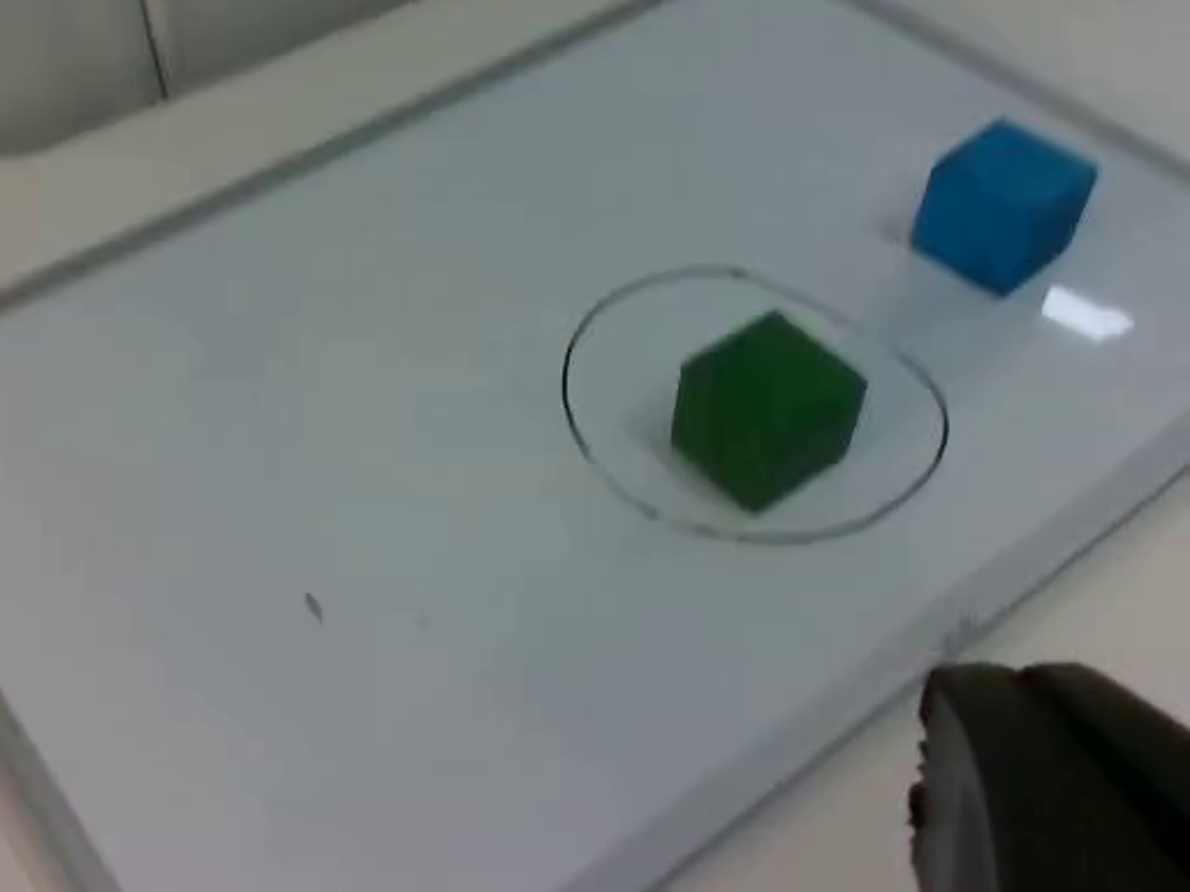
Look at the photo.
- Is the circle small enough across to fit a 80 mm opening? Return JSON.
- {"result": false}
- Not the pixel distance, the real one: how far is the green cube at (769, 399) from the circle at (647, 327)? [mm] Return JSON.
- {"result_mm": 108}
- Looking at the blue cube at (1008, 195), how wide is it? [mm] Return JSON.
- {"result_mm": 66}
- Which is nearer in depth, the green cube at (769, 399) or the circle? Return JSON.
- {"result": "green cube"}
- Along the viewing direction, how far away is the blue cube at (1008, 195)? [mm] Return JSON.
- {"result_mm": 578}
